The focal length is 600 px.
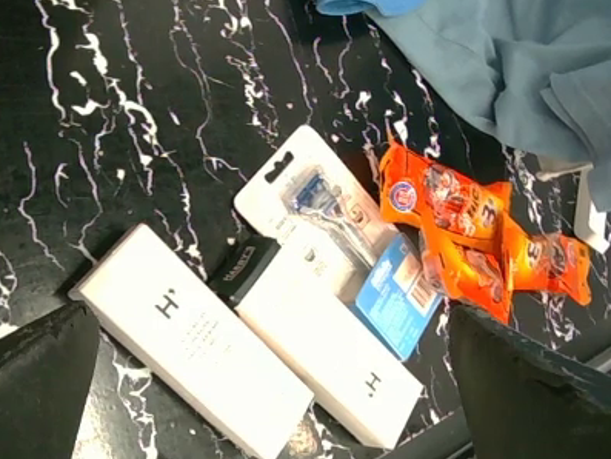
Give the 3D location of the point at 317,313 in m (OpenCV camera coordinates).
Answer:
(0.008, 0.059, 0.421)

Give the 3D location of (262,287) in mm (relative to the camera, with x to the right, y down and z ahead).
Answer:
(-29, 39, 399)

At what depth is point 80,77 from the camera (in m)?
0.389

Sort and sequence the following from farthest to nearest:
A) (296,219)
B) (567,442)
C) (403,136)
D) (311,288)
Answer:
(403,136) → (296,219) → (311,288) → (567,442)

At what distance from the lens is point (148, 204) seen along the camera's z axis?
0.401m

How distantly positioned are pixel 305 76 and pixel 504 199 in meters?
0.225

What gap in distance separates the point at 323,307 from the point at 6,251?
0.686 ft

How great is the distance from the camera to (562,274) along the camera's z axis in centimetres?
62.2

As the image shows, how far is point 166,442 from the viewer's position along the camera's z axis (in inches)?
14.95

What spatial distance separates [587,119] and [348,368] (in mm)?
320

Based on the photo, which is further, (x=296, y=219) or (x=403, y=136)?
(x=403, y=136)

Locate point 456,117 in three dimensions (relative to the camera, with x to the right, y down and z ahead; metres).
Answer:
(0.149, -0.111, 0.602)

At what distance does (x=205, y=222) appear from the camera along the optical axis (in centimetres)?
42.3

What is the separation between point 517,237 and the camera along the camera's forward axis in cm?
55.8

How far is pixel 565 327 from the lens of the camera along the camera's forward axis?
0.647 m

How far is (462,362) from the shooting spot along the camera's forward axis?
0.456 ft

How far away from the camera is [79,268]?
36.7cm

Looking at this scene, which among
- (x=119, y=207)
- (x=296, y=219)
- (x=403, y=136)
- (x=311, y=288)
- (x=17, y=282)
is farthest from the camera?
(x=403, y=136)

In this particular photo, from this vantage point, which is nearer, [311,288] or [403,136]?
[311,288]

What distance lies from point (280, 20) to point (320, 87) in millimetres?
63

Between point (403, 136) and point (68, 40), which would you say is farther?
point (403, 136)

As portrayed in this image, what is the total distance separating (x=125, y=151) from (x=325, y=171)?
165mm

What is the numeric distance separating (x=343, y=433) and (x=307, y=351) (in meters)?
0.092
